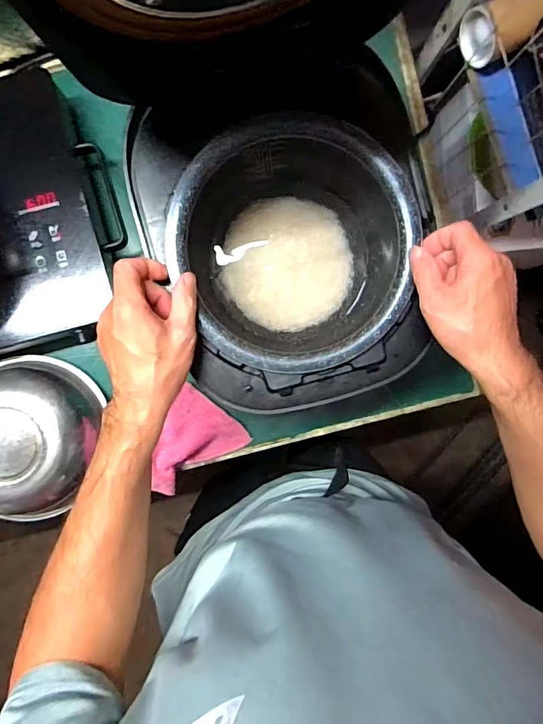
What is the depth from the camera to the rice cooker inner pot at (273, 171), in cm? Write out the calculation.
Opposite edges: (292, 112), (292, 373)
Physical span across the line of sight ≈ 27.3 cm
Span in the image = 373 - 112 = 261 px
Focal length ≈ 430 px
Depth = focal length * physical span / span in the image = 430 * 27.3 / 261 = 45.0 cm
